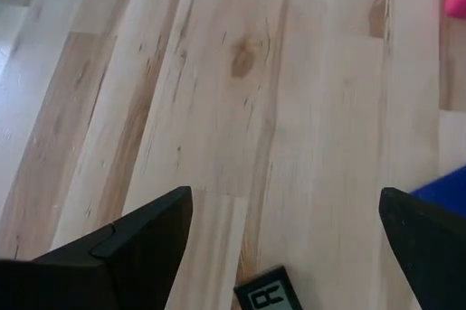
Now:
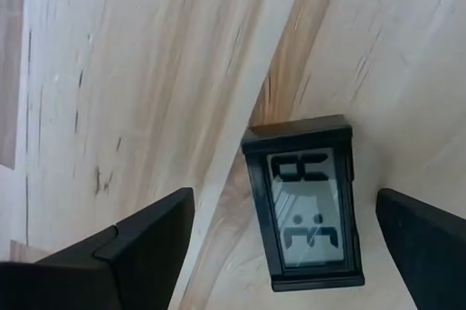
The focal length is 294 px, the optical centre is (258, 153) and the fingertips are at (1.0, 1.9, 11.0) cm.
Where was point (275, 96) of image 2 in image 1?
[246, 262]
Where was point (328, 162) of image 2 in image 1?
[280, 289]
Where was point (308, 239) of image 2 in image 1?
out of view
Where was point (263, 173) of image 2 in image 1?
[248, 305]
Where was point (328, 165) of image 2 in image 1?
[280, 291]
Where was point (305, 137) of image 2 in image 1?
[264, 277]
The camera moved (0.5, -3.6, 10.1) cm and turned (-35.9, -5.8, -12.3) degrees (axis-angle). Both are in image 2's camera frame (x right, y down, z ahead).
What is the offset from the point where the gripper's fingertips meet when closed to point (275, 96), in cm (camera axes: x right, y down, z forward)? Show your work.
Match in image 1: (246, 262)
Lens distortion: small
Without the rotation = (246, 262) rotated by (35.9, 5.8, 12.3) degrees = (274, 71)
Shift in y = 71 - 96 = -25 px
Pixels from centre = 71 - 153 = -82 px
Depth = (focal length · move down - pixels from centre · move ahead) / shift = (294 · (-3.6) - (-82) · 10.1) / (-25) = (-1058.4 - (-828.2)) / (-25) = -230.2 / (-25) = 9.2 cm
Right of the camera = (x - centre x) · depth / focal length = (275 - 258) · 9.2 / 294 = 0.5 cm
Down from the camera = (y - centre y) · depth / focal length = (96 - 153) · 9.2 / 294 = -1.8 cm
Offset = (right, down, depth) - fingertips = (0.5, -1.8, 9.2) - (1.0, 1.9, 11.0) = (-0.5, -3.7, -1.8) cm
Between the fingers? no
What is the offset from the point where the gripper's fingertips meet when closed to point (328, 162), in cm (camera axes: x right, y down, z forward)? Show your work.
Match in image 1: (280, 289)
Lens distortion: small
Without the rotation = (280, 289) rotated by (35.9, 5.8, 12.3) degrees = (300, 102)
Shift in y = 102 - 162 = -60 px
Pixels from centre = 102 - 153 = -51 px
Depth = (focal length · move down - pixels from centre · move ahead) / shift = (294 · (-3.6) - (-51) · 10.1) / (-60) = (-1058.4 - (-515.1)) / (-60) = -543.3 / (-60) = 9.1 cm
Right of the camera = (x - centre x) · depth / focal length = (328 - 258) · 9.1 / 294 = 2.2 cm
Down from the camera = (y - centre y) · depth / focal length = (162 - 153) · 9.1 / 294 = 0.3 cm
Offset = (right, down, depth) - fingertips = (2.2, 0.3, 9.1) - (1.0, 1.9, 11.0) = (1.2, -1.6, -1.9) cm
Between the fingers? no
